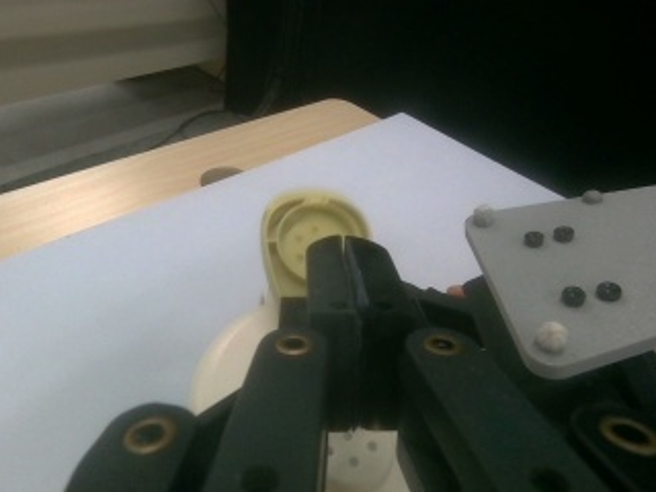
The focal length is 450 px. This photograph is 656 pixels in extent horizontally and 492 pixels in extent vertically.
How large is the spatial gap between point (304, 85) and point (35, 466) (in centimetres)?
134.1

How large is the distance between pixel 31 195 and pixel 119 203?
0.071 metres

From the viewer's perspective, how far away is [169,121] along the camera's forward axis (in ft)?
5.594

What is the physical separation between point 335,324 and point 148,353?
0.198m

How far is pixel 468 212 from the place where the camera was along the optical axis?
40.5 centimetres

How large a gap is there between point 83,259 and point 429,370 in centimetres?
28.1

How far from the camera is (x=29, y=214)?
1.103 ft

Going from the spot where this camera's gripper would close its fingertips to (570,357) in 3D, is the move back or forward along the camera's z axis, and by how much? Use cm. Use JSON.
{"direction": "back", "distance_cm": 3.0}

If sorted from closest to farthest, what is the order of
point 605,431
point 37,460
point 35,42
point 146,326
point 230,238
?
point 605,431 → point 37,460 → point 146,326 → point 230,238 → point 35,42

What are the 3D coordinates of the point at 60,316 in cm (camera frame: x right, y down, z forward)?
(-15.7, 4.2, 25.0)

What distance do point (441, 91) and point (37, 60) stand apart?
3.649ft

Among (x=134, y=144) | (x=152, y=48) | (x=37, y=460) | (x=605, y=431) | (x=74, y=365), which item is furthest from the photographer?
(x=134, y=144)

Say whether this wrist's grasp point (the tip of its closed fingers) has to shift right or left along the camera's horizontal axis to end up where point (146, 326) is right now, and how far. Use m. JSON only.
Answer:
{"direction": "left", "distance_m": 0.110}

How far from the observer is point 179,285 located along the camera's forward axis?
0.931 ft

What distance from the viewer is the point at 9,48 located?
1.131 m

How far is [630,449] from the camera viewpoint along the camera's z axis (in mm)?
56

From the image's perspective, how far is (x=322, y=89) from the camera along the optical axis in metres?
1.293

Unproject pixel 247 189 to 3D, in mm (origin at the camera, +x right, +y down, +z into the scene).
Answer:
(-69, -48, 373)

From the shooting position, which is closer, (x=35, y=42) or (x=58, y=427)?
(x=58, y=427)

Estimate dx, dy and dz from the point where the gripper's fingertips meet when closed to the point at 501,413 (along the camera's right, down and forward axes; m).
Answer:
(0.020, 0.014, -0.056)

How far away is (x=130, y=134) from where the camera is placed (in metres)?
1.595

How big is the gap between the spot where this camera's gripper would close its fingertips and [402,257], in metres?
0.238

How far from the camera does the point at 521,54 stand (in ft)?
2.311

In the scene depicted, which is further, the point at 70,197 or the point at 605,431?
the point at 70,197

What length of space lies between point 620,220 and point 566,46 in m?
0.661

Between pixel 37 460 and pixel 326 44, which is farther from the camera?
pixel 326 44

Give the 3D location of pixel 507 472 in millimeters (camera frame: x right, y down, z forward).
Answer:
(19, 25, 49)
